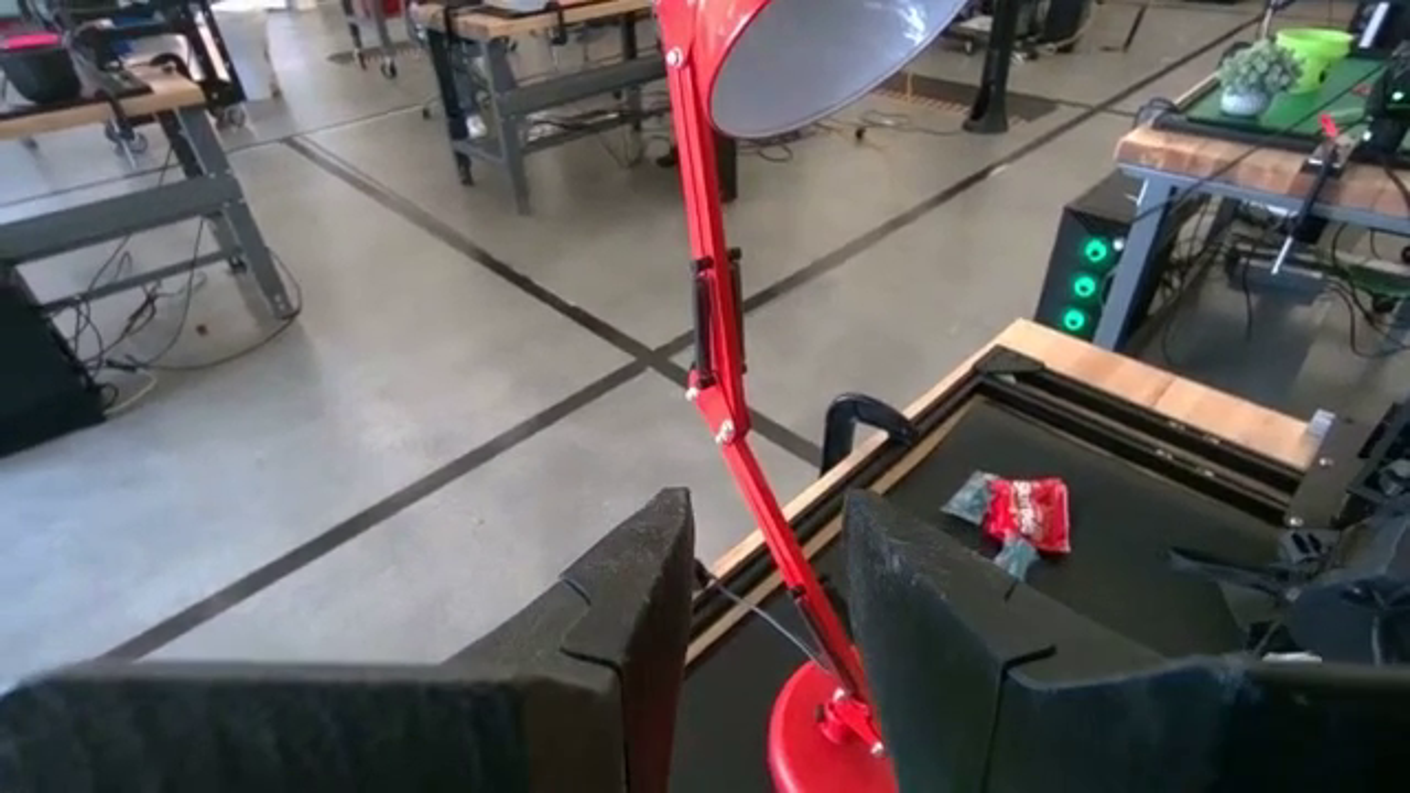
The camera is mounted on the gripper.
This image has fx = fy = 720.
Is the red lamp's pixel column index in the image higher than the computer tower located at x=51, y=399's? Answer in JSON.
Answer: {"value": "yes"}
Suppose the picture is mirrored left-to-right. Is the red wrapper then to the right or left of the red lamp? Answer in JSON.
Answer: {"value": "left"}
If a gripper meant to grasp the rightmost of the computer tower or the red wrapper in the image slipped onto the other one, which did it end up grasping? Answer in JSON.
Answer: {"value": "the computer tower"}
